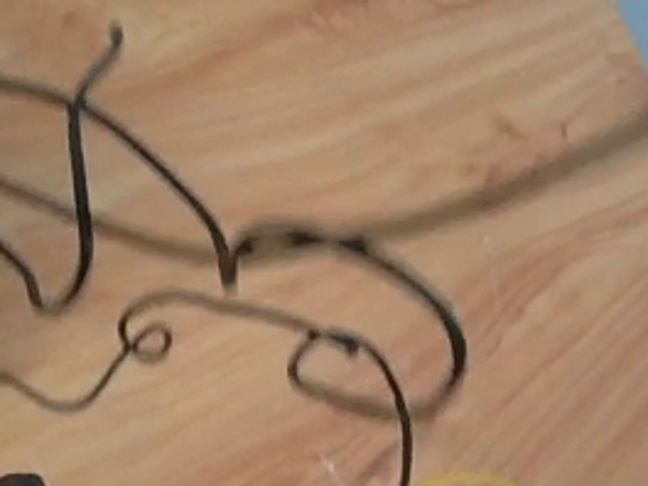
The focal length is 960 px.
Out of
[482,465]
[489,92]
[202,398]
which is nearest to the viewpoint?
[202,398]

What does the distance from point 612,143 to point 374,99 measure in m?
0.153

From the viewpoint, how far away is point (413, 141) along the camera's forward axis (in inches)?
14.13

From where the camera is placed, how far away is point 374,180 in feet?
1.106

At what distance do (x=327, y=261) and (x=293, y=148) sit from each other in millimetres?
39

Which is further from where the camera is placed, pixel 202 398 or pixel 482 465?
pixel 482 465

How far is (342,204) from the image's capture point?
12.69 inches

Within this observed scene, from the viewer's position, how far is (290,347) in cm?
28.6

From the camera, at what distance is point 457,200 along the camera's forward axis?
36.4cm

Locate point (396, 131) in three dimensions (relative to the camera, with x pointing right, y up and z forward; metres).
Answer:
(0.026, 0.039, 0.355)

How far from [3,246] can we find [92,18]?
8.0cm

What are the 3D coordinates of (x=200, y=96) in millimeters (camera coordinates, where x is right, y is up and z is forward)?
(-38, 43, 299)

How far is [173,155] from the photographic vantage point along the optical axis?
0.931 ft

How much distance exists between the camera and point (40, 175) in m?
0.253

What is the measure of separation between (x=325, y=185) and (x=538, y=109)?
141 mm

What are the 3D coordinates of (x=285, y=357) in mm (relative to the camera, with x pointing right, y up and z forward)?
(-11, -34, 284)

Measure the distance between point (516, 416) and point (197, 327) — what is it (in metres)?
0.135

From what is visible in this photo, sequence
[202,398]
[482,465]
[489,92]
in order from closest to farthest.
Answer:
[202,398]
[482,465]
[489,92]

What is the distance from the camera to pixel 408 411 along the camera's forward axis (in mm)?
308

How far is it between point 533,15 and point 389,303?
7.39 inches

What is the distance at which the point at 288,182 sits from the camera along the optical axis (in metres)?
0.310
